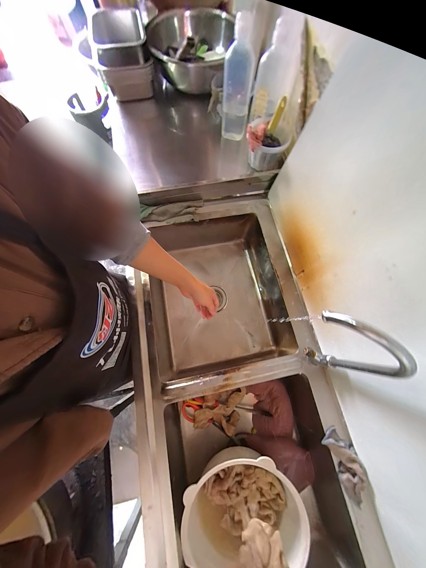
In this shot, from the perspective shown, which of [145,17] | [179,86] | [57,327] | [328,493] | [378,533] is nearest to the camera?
[57,327]

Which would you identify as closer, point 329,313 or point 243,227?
point 329,313

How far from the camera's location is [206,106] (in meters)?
0.689

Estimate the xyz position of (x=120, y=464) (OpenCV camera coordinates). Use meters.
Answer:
(-0.503, 0.987, 1.012)

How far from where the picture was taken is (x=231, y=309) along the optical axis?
771mm

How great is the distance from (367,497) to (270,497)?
25.0cm

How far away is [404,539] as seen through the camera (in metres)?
0.385

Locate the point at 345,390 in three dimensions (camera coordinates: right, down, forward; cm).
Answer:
(33.4, 26.7, 46.5)

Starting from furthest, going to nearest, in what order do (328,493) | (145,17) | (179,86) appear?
(145,17)
(179,86)
(328,493)

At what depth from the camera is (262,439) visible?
63.4 centimetres

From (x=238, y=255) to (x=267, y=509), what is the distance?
83.4 cm

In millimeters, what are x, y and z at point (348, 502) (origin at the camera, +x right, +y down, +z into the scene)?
(334, 537, 456)

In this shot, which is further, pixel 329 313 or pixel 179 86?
pixel 179 86

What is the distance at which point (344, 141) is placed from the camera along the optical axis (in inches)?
20.46

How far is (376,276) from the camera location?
1.135 feet

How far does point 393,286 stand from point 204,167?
0.890 meters

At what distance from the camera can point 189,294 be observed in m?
0.447

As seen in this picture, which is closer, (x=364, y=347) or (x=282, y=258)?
(x=364, y=347)

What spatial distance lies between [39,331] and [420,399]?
0.559m

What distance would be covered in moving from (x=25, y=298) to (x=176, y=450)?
648mm

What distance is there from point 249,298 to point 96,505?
2.560ft

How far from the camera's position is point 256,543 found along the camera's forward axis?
13.48 inches

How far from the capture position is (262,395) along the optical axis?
0.654 metres
